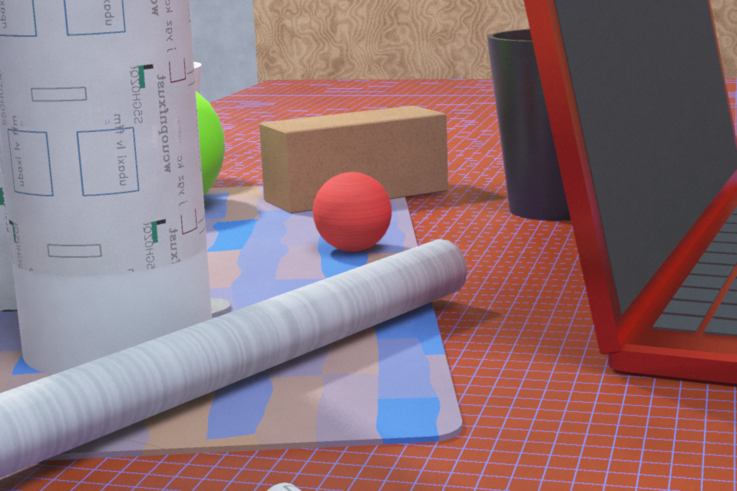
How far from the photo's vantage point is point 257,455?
415 mm

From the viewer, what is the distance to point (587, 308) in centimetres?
55.2

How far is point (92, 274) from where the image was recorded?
475mm

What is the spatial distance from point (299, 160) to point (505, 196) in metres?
0.128

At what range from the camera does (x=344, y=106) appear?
3.771ft

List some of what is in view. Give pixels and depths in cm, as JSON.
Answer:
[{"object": "box", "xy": [354, 146], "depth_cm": 74.5}]

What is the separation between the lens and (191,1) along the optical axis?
3145 millimetres

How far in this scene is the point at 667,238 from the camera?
1.815 feet

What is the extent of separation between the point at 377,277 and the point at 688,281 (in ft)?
0.432

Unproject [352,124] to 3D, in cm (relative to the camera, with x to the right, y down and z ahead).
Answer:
(-0.9, -7.0, 74.2)

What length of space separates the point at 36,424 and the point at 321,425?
0.307ft

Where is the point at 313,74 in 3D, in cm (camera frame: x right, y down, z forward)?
(-5.7, -17.8, 134.0)

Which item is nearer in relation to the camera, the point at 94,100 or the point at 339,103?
the point at 94,100

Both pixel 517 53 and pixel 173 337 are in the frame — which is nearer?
pixel 173 337

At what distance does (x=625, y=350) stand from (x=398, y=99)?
0.734m

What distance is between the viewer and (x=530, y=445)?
41.4 centimetres

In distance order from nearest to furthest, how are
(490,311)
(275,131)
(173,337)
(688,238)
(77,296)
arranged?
(173,337), (77,296), (490,311), (688,238), (275,131)

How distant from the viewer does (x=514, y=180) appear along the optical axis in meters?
0.712
